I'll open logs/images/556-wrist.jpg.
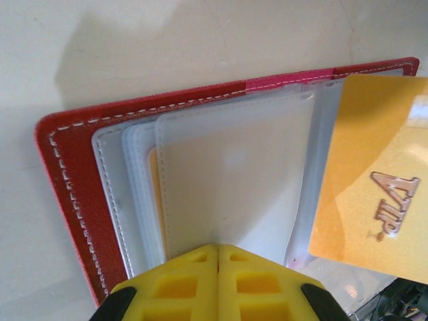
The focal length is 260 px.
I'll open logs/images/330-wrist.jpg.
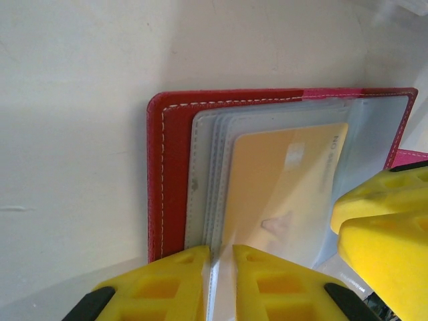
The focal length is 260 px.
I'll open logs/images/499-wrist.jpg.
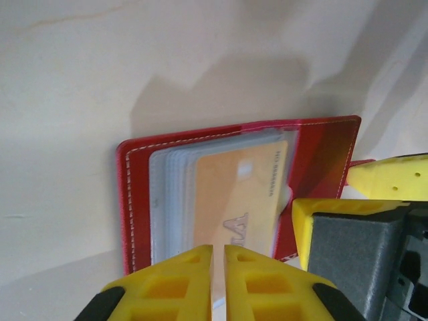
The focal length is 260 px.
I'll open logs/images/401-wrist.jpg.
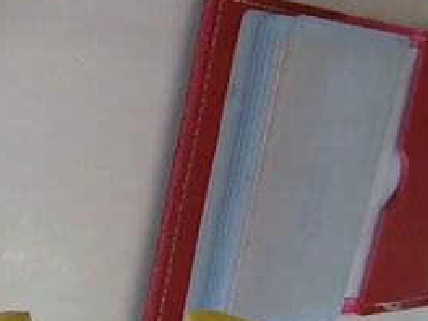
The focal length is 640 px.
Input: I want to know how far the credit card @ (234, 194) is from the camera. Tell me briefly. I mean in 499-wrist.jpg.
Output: Approximately 12.0 centimeters.
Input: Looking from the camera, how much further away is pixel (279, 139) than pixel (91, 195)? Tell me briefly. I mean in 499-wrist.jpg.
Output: Something like 3.3 centimeters.
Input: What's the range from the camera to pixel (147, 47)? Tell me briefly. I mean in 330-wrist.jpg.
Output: Roughly 6.3 centimeters from the viewpoint.
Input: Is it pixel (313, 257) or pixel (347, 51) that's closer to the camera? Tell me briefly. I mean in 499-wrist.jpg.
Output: Looks like pixel (313, 257).
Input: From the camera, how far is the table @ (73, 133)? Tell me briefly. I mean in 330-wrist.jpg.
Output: Close to 6.1 centimeters.
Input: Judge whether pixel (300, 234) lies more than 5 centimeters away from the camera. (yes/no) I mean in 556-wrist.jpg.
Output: yes
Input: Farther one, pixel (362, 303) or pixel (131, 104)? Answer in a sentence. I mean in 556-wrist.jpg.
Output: Pixel (362, 303) is further away.
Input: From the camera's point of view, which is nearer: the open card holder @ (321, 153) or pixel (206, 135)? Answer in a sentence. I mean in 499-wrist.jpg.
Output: Pixel (206, 135) is closer to the camera.
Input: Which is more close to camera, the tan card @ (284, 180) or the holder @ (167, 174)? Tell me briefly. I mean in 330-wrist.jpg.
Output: Should be the holder.
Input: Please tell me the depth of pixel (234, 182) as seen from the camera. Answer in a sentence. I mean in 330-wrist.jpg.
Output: That's 8.4 centimeters.
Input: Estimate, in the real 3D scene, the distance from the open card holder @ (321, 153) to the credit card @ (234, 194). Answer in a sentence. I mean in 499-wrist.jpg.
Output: I get 7.8 centimeters.
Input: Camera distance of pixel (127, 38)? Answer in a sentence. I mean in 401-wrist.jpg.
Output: I'd say 15.1 centimeters.
